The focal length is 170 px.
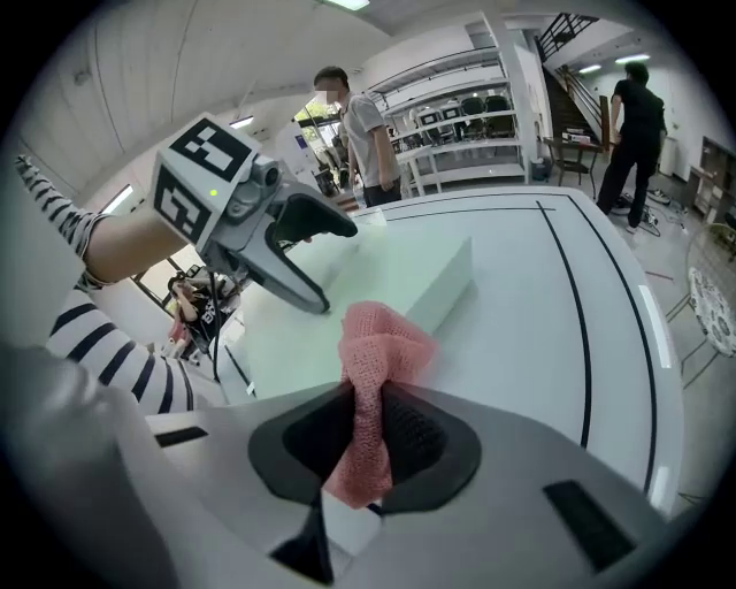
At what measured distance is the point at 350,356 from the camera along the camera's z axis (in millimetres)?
107

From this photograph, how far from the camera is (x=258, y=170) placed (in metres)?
0.11

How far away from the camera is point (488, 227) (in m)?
0.24

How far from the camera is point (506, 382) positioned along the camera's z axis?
11.0 cm

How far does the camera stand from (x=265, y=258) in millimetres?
127

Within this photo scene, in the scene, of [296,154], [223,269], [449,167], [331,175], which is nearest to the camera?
[223,269]

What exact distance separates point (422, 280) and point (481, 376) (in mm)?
95

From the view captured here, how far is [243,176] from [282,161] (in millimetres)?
5092

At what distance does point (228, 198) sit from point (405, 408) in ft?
0.53

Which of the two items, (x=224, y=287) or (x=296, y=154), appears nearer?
(x=224, y=287)

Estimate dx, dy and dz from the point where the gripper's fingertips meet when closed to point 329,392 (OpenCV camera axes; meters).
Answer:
(-0.015, -0.001, -0.020)

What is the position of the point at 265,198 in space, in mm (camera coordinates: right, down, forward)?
(-94, -90, 132)

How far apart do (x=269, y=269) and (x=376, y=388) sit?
0.387 feet

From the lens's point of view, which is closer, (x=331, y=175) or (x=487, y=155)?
(x=487, y=155)

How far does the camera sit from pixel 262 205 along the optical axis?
130mm

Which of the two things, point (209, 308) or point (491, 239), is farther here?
point (209, 308)

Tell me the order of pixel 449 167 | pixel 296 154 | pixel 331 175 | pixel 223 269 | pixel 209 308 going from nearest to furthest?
pixel 223 269 < pixel 209 308 < pixel 449 167 < pixel 296 154 < pixel 331 175

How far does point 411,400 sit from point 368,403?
3.1 cm

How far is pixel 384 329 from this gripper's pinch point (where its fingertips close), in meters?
0.04

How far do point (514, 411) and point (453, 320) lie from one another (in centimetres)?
9.9

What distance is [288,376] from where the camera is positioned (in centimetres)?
13.5

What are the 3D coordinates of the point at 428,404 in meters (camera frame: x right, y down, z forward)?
(0.027, 0.049, 0.071)

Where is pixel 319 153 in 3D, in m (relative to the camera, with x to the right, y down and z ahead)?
(-1.425, -4.099, 4.035)

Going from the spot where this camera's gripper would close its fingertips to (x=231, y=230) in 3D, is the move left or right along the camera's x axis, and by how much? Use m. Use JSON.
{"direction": "left", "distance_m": 0.100}

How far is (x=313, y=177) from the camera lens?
413.4 cm

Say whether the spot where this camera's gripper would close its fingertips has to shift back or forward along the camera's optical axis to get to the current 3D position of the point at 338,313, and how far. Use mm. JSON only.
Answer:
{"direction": "forward", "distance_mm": 45}

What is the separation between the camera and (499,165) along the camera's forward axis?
2062mm
